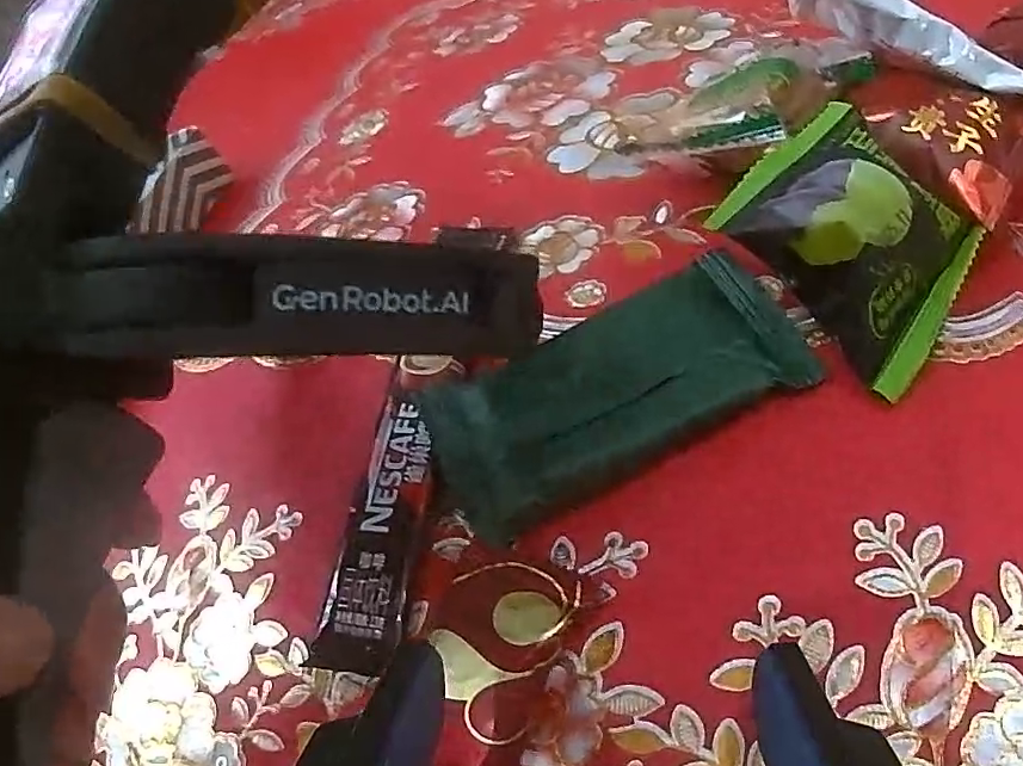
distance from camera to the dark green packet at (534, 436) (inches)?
7.2 inches.
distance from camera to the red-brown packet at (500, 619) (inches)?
6.7 inches.
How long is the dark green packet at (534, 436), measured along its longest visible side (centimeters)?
Maybe 9.7 centimeters.
